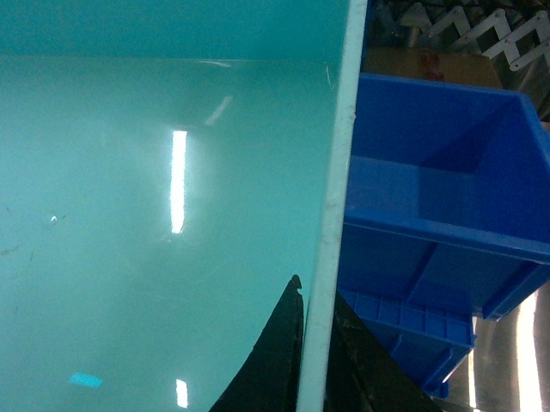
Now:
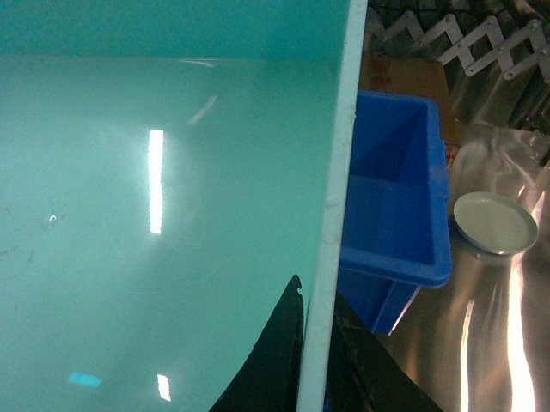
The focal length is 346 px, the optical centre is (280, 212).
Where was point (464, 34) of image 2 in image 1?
[512, 29]
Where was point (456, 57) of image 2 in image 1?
[502, 52]
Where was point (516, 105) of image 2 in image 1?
[547, 100]
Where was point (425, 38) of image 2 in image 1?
[472, 33]
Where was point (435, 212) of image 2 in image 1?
out of view
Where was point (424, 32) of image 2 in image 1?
[471, 27]
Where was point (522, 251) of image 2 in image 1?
out of view
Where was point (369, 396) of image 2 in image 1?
on the gripper
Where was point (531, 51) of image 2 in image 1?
out of view
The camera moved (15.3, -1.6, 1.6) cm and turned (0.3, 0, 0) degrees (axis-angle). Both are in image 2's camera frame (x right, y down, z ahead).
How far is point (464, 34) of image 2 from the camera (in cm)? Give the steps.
Same point in image 1: (512, 29)
Lens distortion: small
Without the rotation = (512, 29) rotated by (-0.3, 0, 0) degrees = (511, 31)
Shift in x = 511 - 464 = 47 px
Pixels from centre = 511 - 280 = 231 px
Depth = (focal length * move right - pixels from centre * move ahead) / shift = (346 * 15.3 - 231 * 1.6) / 47 = (5293.8 - 369.6) / 47 = 4924.2 / 47 = 104.8 cm
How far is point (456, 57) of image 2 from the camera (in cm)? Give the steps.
Same point in image 1: (502, 52)
Lens distortion: small
Without the rotation = (502, 52) rotated by (-0.3, 0, 0) degrees = (501, 54)
Shift in x = 501 - 456 = 45 px
Pixels from centre = 501 - 280 = 221 px
Depth = (focal length * move right - pixels from centre * move ahead) / shift = (346 * 15.3 - 221 * 1.6) / 45 = (5293.8 - 353.6) / 45 = 4940.2 / 45 = 109.8 cm
